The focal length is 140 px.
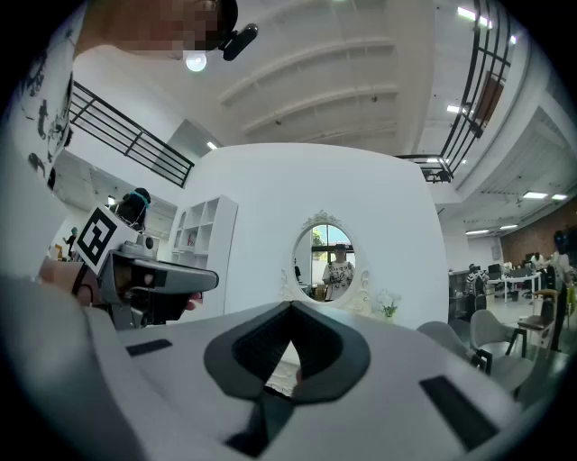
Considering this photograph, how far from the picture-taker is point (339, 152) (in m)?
1.151

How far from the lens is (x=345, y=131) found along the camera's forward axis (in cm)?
345.8

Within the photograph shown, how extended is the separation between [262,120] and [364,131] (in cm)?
315.1

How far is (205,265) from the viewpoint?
48.88 inches

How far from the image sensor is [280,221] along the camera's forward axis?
115.1 cm

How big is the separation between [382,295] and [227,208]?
151.5 cm

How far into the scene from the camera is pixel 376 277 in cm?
75.5

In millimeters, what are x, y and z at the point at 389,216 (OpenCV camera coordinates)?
(699, -107, 828)

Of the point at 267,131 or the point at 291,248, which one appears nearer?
the point at 291,248

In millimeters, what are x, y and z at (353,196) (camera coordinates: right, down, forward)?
(486, -267, 965)

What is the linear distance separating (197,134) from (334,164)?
14.136 ft

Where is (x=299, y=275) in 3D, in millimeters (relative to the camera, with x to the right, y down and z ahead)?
(73, 331, 987)

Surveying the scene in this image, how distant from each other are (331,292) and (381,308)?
34.2 centimetres

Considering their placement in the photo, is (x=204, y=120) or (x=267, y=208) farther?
(x=204, y=120)

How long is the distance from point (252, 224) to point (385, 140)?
16.231 ft

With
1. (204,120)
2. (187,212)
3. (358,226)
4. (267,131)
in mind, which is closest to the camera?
(358,226)

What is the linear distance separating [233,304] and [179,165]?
3359 mm

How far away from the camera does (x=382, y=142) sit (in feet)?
11.214

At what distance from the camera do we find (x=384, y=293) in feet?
2.133

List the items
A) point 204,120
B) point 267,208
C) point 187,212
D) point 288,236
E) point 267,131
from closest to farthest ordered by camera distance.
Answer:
point 288,236 → point 267,208 → point 187,212 → point 204,120 → point 267,131

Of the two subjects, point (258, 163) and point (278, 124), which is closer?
point (258, 163)

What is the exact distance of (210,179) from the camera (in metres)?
1.970

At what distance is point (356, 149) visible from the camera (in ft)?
3.593
